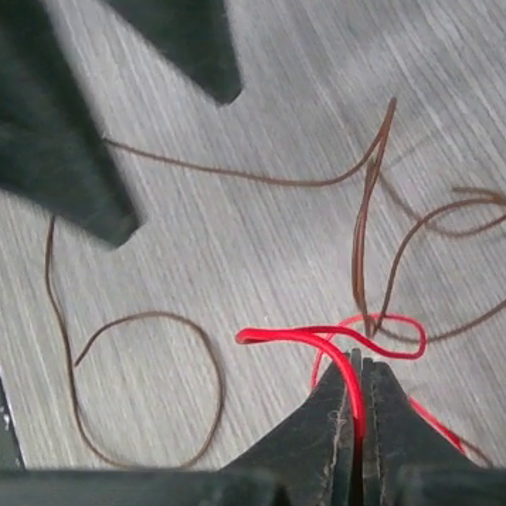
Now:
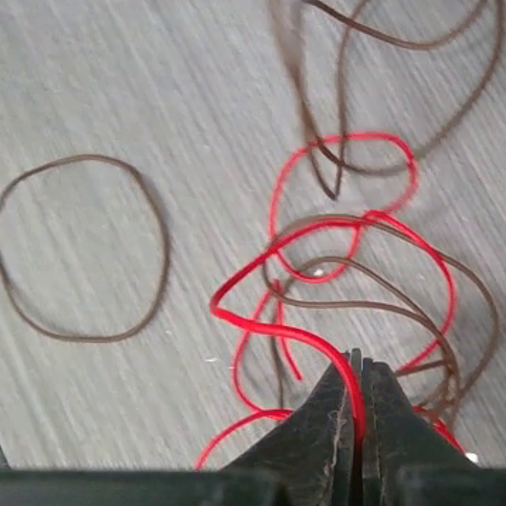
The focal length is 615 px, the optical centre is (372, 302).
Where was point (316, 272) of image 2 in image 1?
hidden
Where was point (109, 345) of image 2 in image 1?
hidden
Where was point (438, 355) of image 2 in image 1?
out of view
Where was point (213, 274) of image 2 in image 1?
[261, 424]
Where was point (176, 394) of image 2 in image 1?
out of view
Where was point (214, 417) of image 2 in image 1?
out of view
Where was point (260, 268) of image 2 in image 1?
hidden
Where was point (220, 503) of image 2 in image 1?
on the gripper
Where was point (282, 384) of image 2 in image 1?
out of view
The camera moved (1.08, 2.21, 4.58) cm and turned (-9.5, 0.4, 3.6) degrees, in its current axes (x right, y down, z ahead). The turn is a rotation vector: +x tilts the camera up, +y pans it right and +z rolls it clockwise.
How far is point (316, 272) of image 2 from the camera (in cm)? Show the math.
Match in image 1: hidden, so can't triangulate
Estimated depth ≈ 21.5 cm
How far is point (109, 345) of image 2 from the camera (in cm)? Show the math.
Match in image 1: hidden, so can't triangulate
Estimated depth ≈ 24.8 cm
